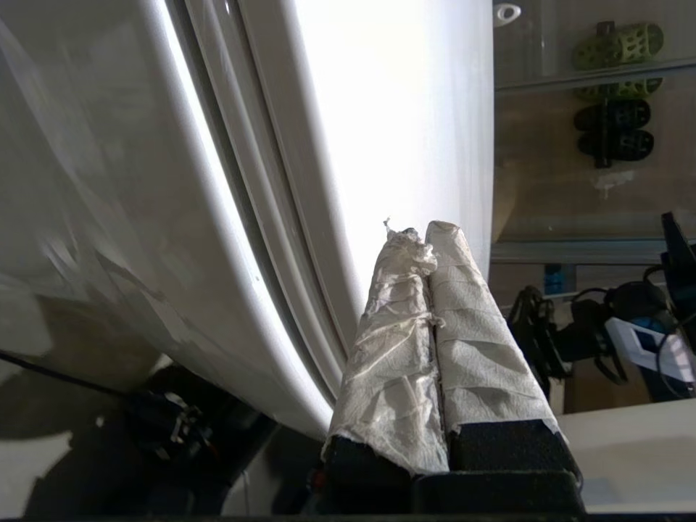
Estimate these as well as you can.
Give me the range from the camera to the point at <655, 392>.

59.8 centimetres

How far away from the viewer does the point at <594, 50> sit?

147.0 centimetres

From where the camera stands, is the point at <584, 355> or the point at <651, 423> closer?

The point at <651, 423>

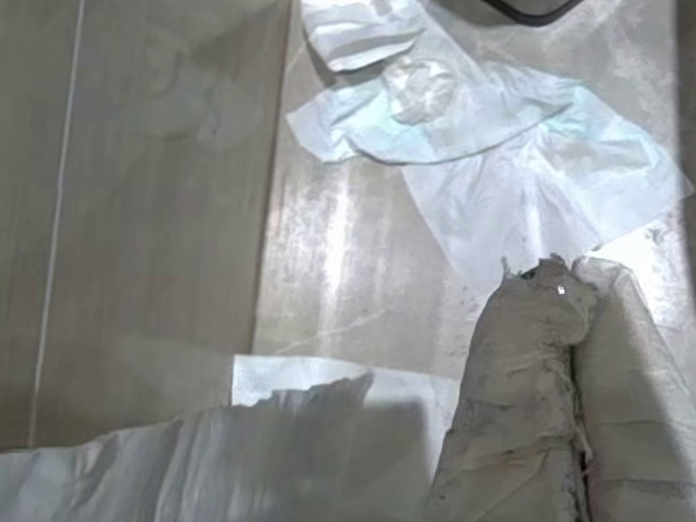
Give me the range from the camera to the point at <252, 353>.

62.0 centimetres

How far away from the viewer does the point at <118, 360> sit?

42.4 centimetres

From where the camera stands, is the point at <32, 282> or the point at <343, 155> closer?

The point at <32, 282>

